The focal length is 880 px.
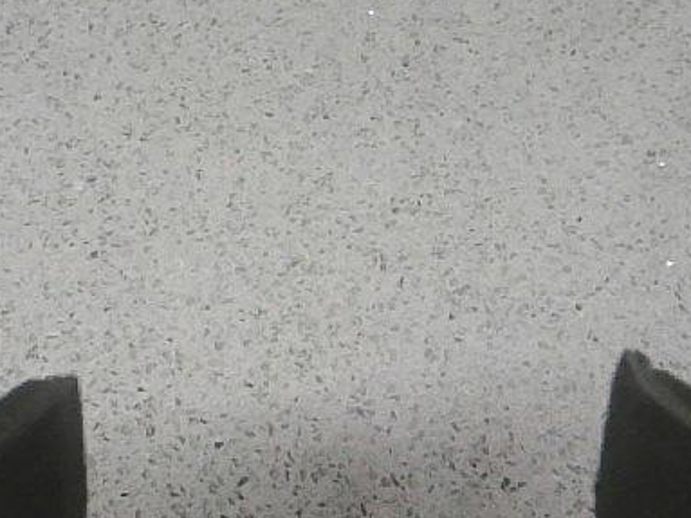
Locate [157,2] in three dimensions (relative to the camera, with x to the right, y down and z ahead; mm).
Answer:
(-74, -101, 346)

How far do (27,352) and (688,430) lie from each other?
234 mm

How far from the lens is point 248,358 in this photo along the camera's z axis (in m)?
0.28

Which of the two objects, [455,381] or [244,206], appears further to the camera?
[244,206]

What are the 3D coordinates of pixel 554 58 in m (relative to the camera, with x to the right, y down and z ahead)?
(0.079, -0.075, 0.331)

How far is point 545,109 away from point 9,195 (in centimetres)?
19.3

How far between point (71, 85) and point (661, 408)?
280 millimetres

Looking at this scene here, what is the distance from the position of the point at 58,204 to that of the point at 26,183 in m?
0.02

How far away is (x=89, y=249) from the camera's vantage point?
0.982 ft

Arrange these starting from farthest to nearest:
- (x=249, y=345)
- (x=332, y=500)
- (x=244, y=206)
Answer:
(x=244, y=206), (x=249, y=345), (x=332, y=500)

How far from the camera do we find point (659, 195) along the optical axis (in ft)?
1.00

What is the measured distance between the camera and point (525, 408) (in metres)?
0.27

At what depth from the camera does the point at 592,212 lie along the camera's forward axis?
0.30 meters

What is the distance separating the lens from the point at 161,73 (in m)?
0.33

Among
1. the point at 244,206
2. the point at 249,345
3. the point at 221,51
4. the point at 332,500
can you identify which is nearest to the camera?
the point at 332,500

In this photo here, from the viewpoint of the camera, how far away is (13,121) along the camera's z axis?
32.3cm

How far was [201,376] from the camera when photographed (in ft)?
0.92

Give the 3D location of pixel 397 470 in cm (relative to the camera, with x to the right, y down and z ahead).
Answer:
(1.6, 6.3, 26.6)

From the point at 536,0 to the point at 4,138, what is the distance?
20.8 cm

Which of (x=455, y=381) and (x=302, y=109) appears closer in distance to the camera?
(x=455, y=381)

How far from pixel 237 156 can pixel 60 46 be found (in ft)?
0.29

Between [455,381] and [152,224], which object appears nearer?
[455,381]

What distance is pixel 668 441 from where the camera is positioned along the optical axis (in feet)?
0.32
